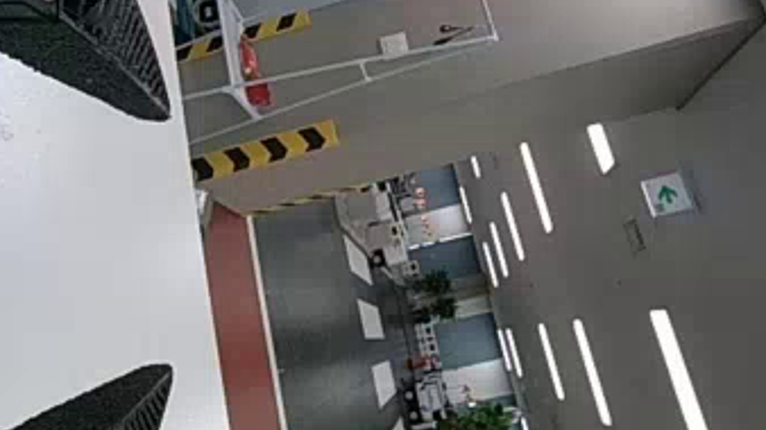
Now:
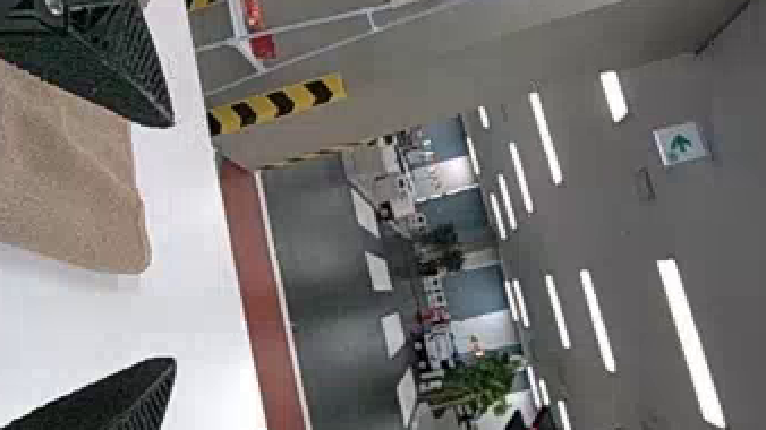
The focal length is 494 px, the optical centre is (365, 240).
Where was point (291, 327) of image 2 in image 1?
[277, 372]
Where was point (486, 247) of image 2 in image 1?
[478, 295]
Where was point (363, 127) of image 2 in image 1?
[358, 173]
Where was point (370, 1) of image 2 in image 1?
[363, 53]
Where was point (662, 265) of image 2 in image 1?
[655, 316]
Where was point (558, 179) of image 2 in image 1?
[549, 228]
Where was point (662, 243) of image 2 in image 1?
[656, 294]
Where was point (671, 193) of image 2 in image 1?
[660, 243]
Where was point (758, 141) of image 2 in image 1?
[741, 193]
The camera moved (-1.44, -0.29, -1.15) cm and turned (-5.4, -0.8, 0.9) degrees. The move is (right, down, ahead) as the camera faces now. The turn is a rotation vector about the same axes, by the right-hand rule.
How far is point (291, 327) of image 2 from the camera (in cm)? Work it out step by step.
Same point in image 1: (277, 372)
Lens distortion: small
Corrected for the turn = (277, 372) rotated by (5.4, 0.8, -0.9) degrees = (287, 324)
Parallax in x = 287 − 291 = -4 px, too small to triangulate
Estimated depth ≈ 323.1 cm
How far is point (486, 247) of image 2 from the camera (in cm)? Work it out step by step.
Same point in image 1: (478, 295)
Lens distortion: small
Corrected for the turn = (478, 295) rotated by (5.4, 0.8, -0.9) degrees = (485, 246)
Parallax in x = 485 − 486 = -1 px, too small to triangulate
Estimated depth ≈ 1188.1 cm
